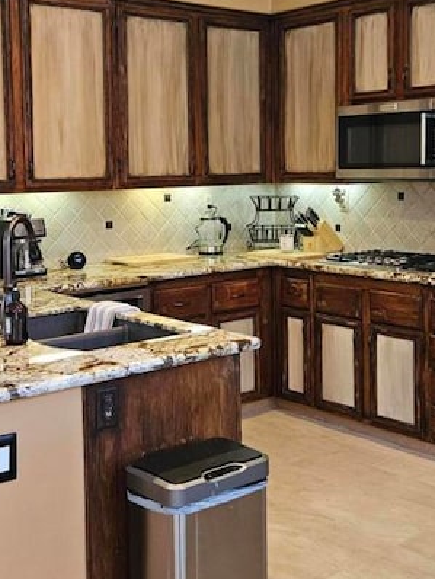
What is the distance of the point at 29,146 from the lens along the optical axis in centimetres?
442

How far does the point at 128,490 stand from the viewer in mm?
2515

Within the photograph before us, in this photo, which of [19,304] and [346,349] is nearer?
[19,304]

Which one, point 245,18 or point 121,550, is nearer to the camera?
point 121,550

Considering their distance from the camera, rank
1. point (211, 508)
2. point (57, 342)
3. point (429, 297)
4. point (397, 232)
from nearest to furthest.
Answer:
point (211, 508)
point (57, 342)
point (429, 297)
point (397, 232)

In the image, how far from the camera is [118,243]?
5.18m

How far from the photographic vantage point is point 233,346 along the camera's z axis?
2.76 metres

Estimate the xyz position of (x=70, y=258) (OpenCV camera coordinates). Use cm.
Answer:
(-85, -19, 481)

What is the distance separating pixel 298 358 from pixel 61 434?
9.44 ft

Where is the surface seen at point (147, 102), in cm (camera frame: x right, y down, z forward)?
(-42, -112, 491)

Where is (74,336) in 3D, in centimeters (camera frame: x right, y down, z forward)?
(-53, 17, 315)

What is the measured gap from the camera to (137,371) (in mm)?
2478

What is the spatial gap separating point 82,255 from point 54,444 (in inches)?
100

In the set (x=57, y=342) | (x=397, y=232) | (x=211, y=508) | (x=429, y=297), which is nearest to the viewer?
(x=211, y=508)

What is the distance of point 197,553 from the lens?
2.39 metres

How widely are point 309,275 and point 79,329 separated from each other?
71.3 inches

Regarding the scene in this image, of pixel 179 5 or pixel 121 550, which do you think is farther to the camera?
pixel 179 5

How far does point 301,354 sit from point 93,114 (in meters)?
1.90

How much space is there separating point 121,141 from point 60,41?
0.67 metres

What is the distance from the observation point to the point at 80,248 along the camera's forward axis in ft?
16.4

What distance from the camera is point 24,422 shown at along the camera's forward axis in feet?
7.64

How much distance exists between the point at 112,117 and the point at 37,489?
2822mm

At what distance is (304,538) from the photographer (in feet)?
11.6
